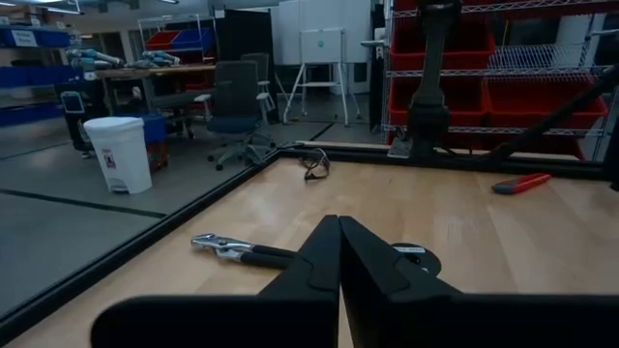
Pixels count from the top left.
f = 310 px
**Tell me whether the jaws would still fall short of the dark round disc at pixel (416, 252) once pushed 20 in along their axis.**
no

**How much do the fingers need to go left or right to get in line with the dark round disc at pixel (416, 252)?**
Roughly 0.110 m to the right for the dark round disc at pixel (416, 252).

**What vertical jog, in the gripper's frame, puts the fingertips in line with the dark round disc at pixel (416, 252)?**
For the arm to point straight at the dark round disc at pixel (416, 252), its up/down shift in the gripper frame is 0.150 m down.

